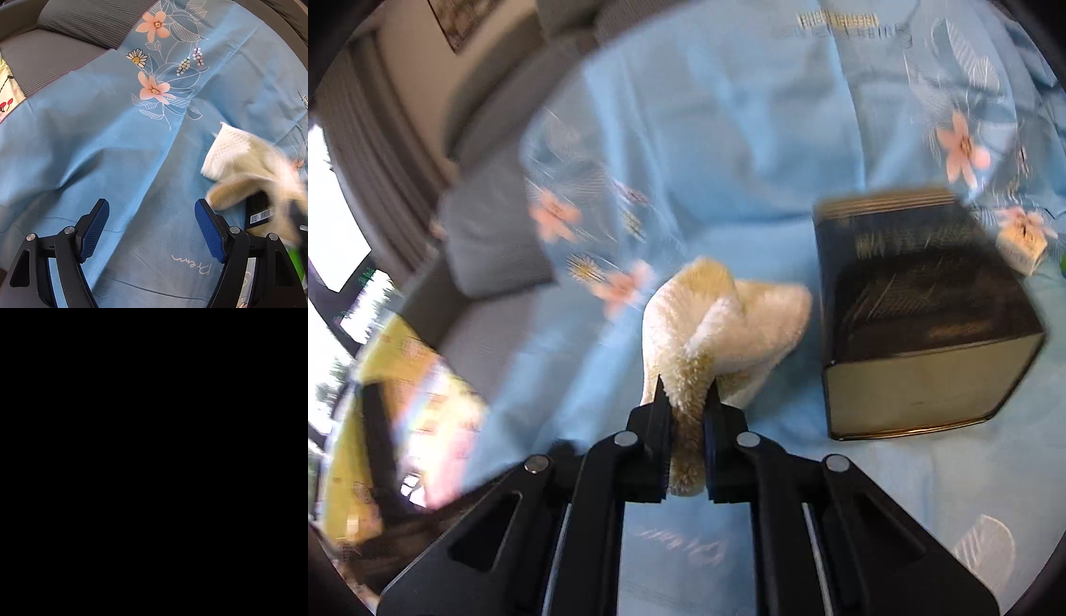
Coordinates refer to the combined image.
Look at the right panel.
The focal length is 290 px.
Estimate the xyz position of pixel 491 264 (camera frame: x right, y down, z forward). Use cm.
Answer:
(-42.7, -9.9, 52.1)

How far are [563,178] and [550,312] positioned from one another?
0.21 metres

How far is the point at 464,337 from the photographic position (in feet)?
1.77

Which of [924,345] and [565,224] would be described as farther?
[565,224]

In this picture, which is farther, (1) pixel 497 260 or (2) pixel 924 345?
(1) pixel 497 260

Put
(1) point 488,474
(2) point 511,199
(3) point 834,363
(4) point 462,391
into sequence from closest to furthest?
(3) point 834,363
(1) point 488,474
(4) point 462,391
(2) point 511,199

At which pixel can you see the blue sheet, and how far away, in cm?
[735, 143], 29.4 cm

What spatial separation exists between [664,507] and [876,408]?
14.6 cm

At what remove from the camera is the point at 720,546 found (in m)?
0.13

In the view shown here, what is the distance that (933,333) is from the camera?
0.08m

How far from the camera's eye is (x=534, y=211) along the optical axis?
408 millimetres

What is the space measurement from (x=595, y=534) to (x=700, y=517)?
14.3 centimetres

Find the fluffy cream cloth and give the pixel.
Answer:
(724,327)

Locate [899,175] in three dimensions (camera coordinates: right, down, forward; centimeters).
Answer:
(23.0, -14.6, 23.0)

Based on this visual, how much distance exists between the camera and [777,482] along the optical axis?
5.9 cm

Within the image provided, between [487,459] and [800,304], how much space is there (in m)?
0.35

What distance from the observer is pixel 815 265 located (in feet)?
0.88

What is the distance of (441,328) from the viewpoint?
2.162ft

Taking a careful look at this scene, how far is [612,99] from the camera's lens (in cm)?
31.0

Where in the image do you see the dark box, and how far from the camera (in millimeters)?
(924,341), 83 millimeters
